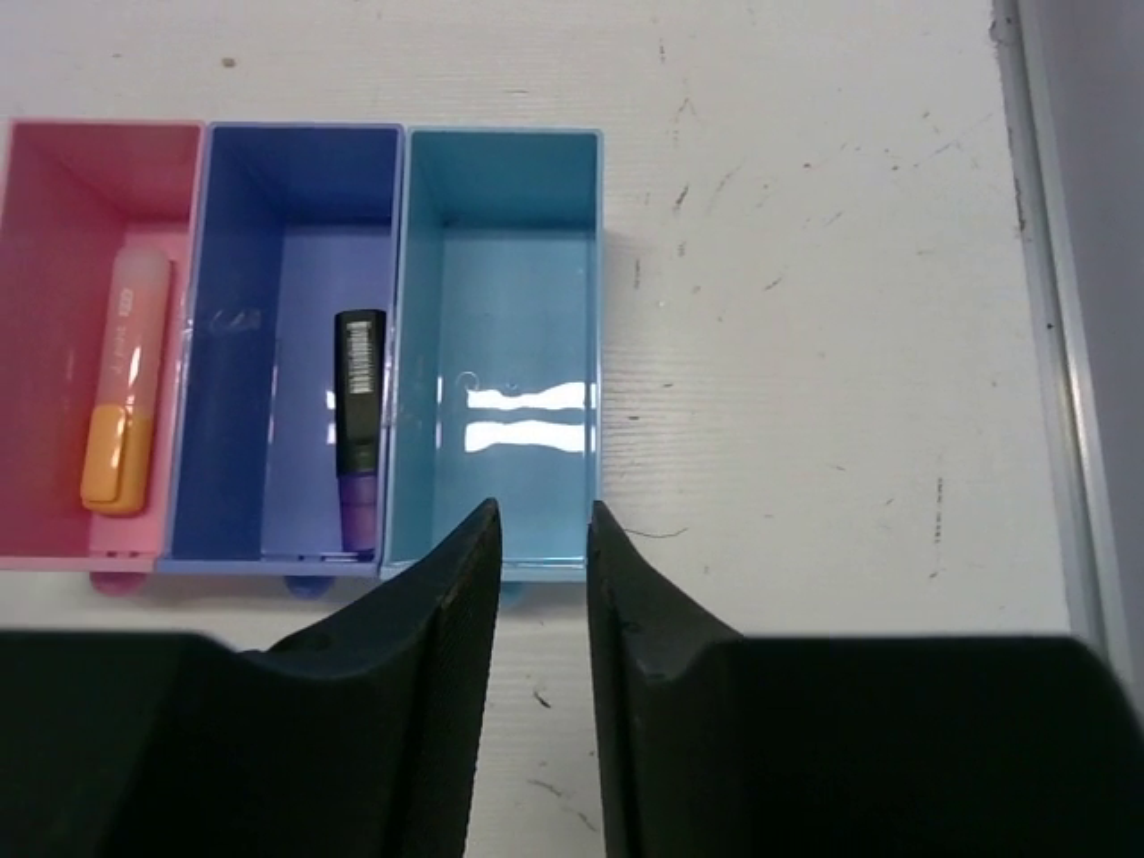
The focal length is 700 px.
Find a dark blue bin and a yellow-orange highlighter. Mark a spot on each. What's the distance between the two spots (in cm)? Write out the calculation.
Dark blue bin: at (252, 199), depth ≈ 29.2 cm
Yellow-orange highlighter: at (126, 403), depth ≈ 29.7 cm
Offset in the image plane ≈ 10.3 cm
Depth offset = 29.7 - 29.2 = 0.5 cm
Total distance = sqrt(offset in the image plane^2 + depth offset^2) = sqrt(10.3^2 + 0.5^2) = 10.3 cm
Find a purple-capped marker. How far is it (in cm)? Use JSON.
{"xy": [360, 420], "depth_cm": 29.3}
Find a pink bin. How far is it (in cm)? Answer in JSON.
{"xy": [54, 199], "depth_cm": 27.8}
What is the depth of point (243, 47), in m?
0.344
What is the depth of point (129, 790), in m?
0.032
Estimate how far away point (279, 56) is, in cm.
34.4
